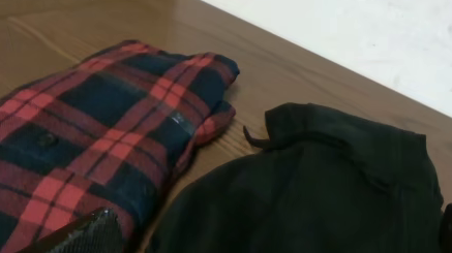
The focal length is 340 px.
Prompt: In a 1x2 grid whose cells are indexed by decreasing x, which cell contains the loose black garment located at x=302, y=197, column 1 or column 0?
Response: column 0

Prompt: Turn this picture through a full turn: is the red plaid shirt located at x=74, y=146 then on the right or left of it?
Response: left

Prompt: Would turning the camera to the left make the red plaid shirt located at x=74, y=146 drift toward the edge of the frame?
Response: no

